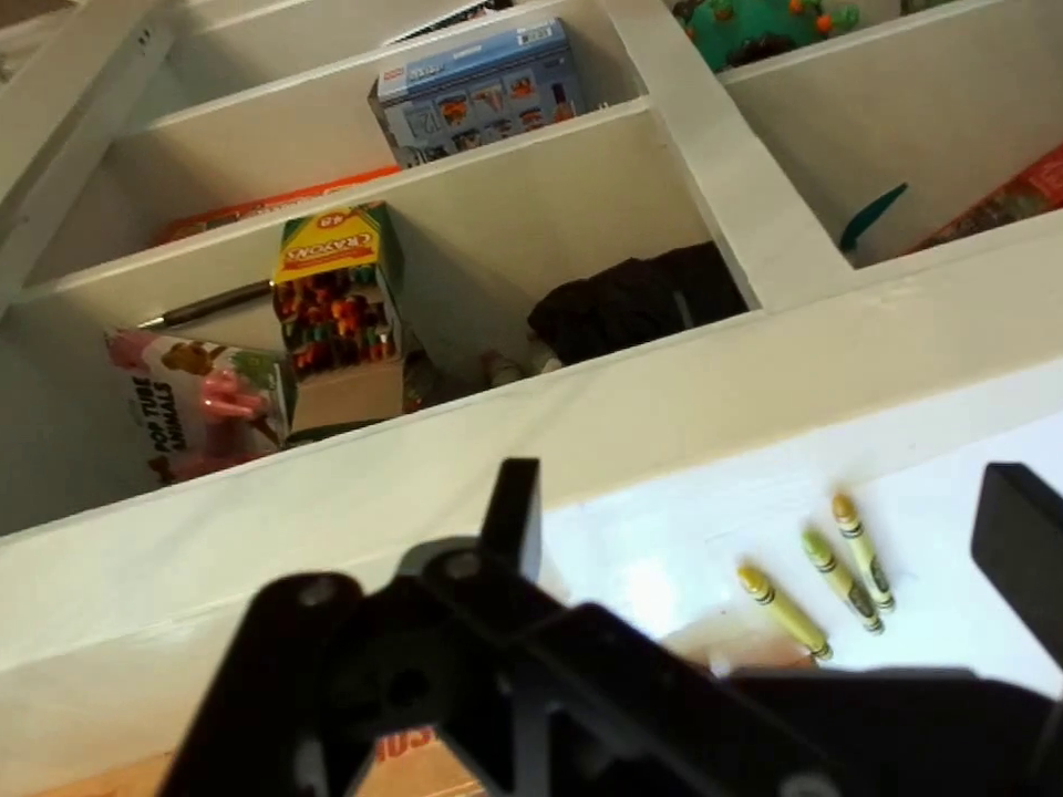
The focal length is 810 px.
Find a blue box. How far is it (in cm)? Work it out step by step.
Location: (485, 105)
Edges: (380, 122), (574, 63)
Apparent size = sqrt((574 - 380)**2 + (122 - 63)**2) = 203 px
Real size ~ 19.7 cm
Depth = focal length * real size / apparent size = 810 * 19.7 / 203 = 78.6 cm
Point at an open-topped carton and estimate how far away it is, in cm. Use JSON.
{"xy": [332, 242], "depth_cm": 56.8}
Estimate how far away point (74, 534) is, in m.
0.332
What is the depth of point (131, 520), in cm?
32.9
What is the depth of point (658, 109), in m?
0.547
